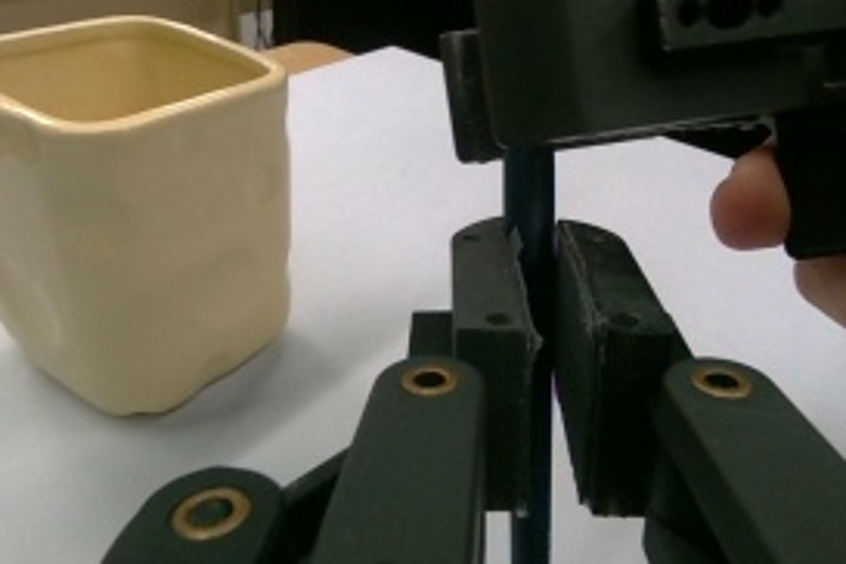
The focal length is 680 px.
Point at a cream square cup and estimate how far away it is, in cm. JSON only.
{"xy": [94, 175], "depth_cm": 17.5}
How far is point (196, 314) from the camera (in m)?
0.220
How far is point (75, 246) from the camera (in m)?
0.188
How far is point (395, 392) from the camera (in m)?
0.070
